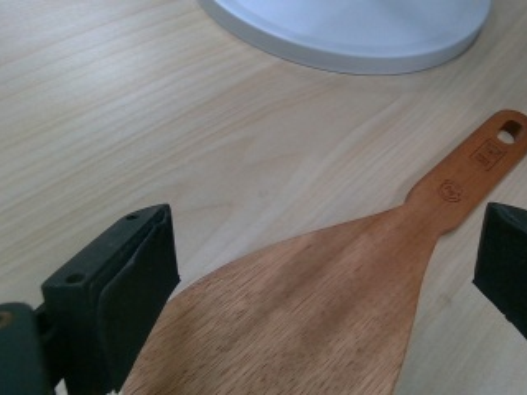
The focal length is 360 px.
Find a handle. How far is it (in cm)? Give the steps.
Pixel: (455, 185)
Edges: (454, 150), (493, 189)
Span in pixels = √((493 - 454)² + (189 - 150)²) = 55 px
Real span ≈ 2.5 cm
Distance = focal length · real span / span in pixels = 360 · 2.5 / 55 = 16.4 cm
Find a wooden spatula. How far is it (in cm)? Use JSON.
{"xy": [290, 323], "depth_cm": 12.8}
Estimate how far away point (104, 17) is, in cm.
20.0
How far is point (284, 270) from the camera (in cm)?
13.7
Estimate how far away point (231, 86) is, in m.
0.185
